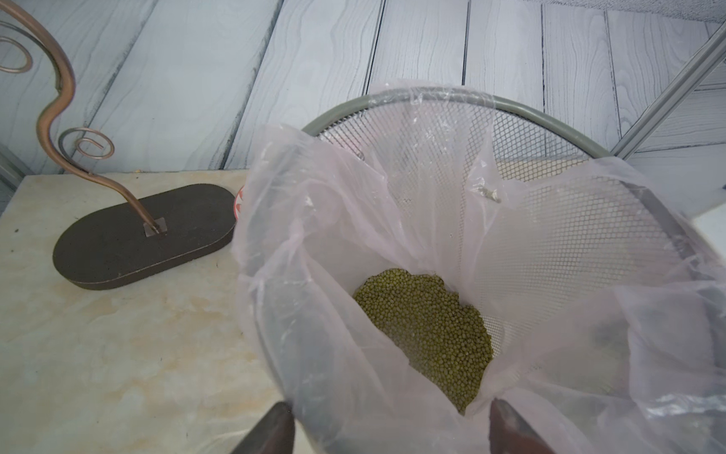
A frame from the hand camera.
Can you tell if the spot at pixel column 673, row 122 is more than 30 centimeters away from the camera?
Yes.
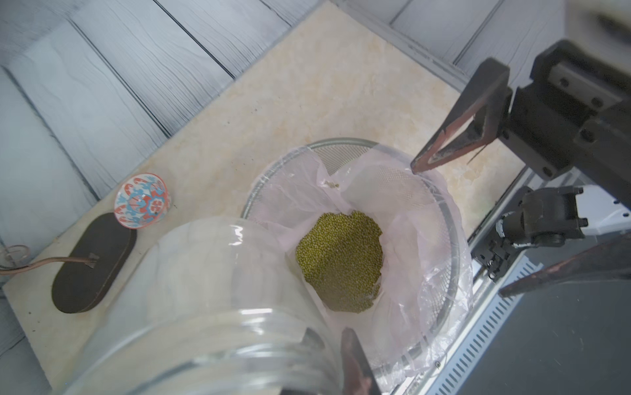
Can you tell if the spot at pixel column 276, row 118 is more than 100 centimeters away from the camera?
No.
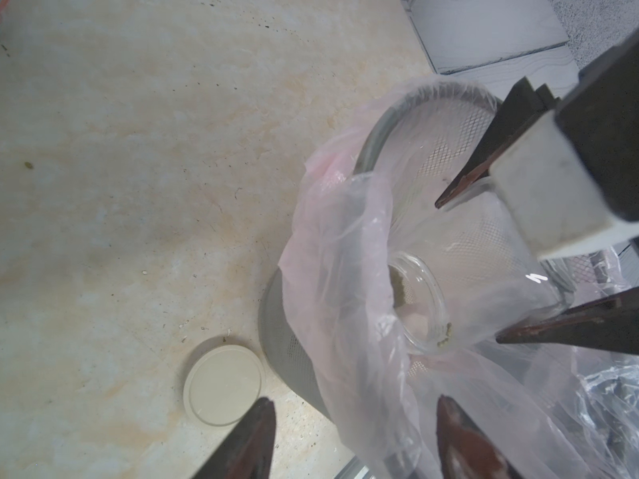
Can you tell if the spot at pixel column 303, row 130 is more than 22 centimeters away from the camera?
Yes.
